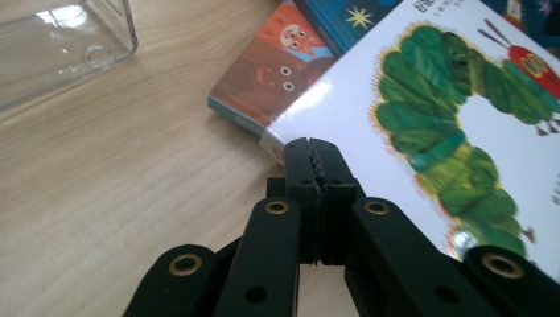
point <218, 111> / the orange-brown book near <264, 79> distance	1.1 inches
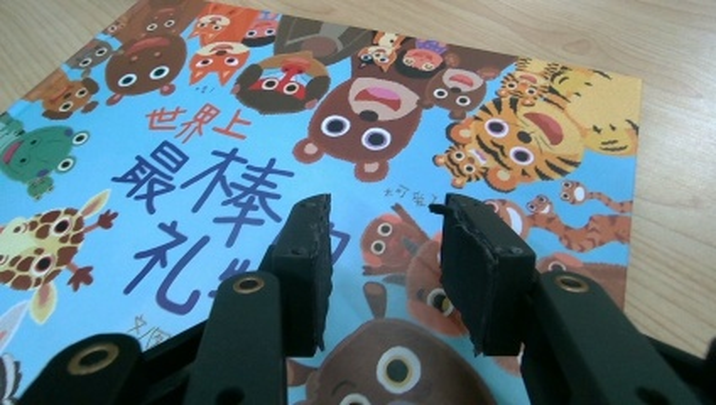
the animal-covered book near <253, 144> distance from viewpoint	5.9 inches
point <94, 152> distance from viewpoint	6.1 inches
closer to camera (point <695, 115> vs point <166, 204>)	point <166, 204>
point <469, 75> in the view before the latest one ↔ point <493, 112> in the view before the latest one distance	0.9 inches
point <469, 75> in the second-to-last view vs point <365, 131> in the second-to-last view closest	point <365, 131> in the second-to-last view
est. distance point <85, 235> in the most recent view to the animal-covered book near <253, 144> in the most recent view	2.7 inches
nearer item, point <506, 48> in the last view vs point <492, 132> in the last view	point <492, 132> in the last view
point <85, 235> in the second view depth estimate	5.3 inches
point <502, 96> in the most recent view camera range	5.9 inches
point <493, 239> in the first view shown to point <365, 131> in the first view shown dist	2.3 inches
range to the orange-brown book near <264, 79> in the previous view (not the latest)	5.8 inches
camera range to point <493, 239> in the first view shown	4.0 inches
